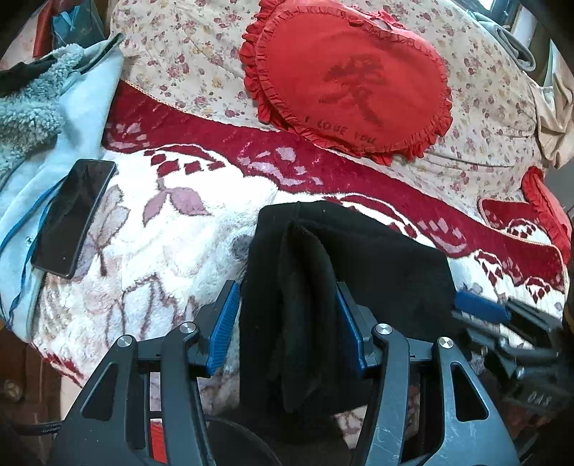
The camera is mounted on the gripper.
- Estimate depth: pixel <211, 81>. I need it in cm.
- Maybe 38.1 centimetres.
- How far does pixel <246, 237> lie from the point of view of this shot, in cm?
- 18.9 centimetres or so.
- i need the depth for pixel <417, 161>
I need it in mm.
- Its depth is about 449 millimetres.
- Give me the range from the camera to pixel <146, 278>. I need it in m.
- It's roughly 0.163 metres from the lens.
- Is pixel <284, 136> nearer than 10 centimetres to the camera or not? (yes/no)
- No
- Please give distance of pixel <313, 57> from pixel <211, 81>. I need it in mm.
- It comes to 240 millimetres.
